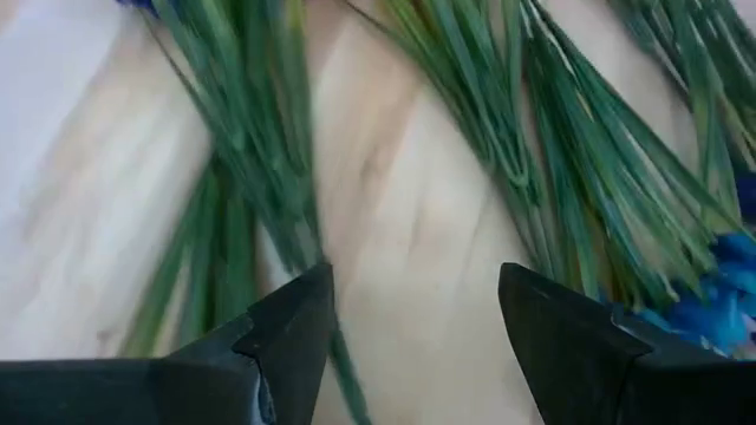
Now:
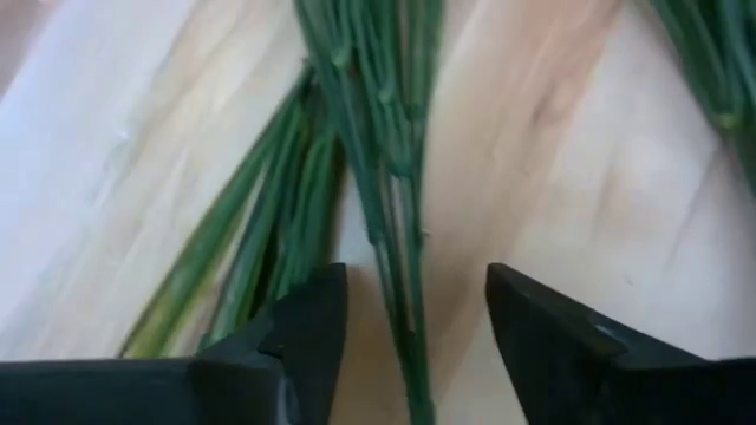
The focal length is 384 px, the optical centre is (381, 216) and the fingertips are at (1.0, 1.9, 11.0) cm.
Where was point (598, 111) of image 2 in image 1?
[408, 164]
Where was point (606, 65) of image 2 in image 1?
[411, 131]
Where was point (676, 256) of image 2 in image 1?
[468, 266]
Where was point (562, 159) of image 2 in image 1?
[385, 202]
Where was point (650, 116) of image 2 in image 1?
[442, 165]
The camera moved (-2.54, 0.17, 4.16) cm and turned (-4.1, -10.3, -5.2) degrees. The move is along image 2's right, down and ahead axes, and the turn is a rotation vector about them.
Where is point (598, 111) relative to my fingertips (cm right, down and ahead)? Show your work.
In image 1: (408, 164)
Lens distortion: small
Corrected for the turn = (408, 164) rotated by (4.1, 10.3, 5.2) degrees = (486, 140)
Shift in x = 486 - 598 = -112 px
Pixels from centre = 486 - 381 = 105 px
Depth = (focal length · move right - pixels from centre · move ahead) / shift = (384 · (-2.54) - 105 · 4.16) / (-112) = (-975.36 - 436.8) / (-112) = -1412.16 / (-112) = 12.6 cm
Right of the camera = (x - centre x) · depth / focal length = (598 - 381) · 12.6 / 384 = 7.1 cm
Down from the camera = (y - centre y) · depth / focal length = (111 - 216) · 12.6 / 384 = -3.4 cm
Offset = (right, down, depth) - fingertips = (7.1, -3.4, 12.6) - (1.0, 1.9, 11.0) = (6.1, -5.3, 1.6) cm
Is that point where the fingertips would close? no
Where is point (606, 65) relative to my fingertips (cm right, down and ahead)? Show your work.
In image 1: (411, 131)
Lens distortion: small
Corrected for the turn = (411, 131) rotated by (4.1, 10.3, 5.2) degrees = (493, 105)
Shift in x = 493 - 606 = -113 px
Pixels from centre = 493 - 381 = 112 px
Depth = (focal length · move right - pixels from centre · move ahead) / shift = (384 · (-2.54) - 112 · 4.16) / (-113) = (-975.36 - 465.92) / (-113) = -1441.28 / (-113) = 12.8 cm
Right of the camera = (x - centre x) · depth / focal length = (606 - 381) · 12.8 / 384 = 7.5 cm
Down from the camera = (y - centre y) · depth / focal length = (65 - 216) · 12.8 / 384 = -5.0 cm
Offset = (right, down, depth) - fingertips = (7.5, -5.0, 12.8) - (1.0, 1.9, 11.0) = (6.5, -6.9, 1.8) cm
Is that point where the fingertips would close? no
